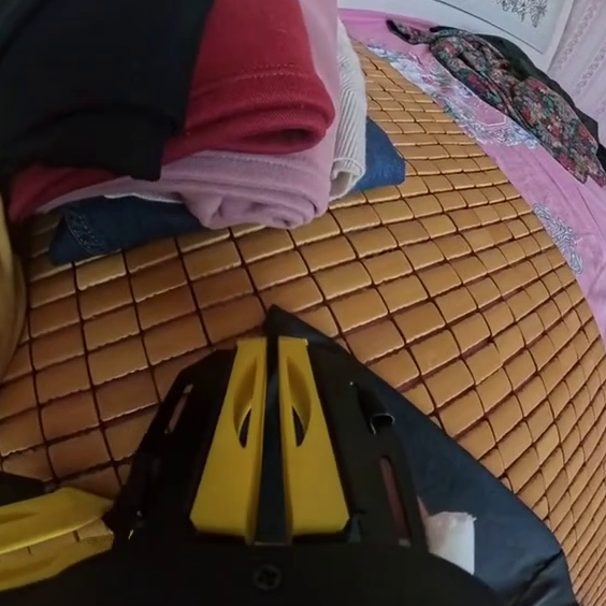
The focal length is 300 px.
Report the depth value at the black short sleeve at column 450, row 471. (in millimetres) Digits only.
159
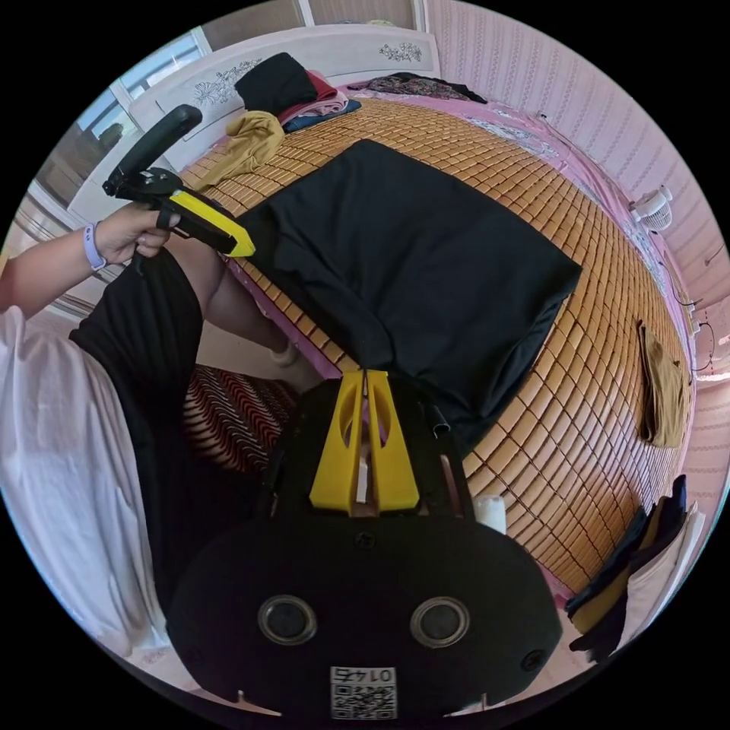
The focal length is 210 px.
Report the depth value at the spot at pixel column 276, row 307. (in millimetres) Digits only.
254
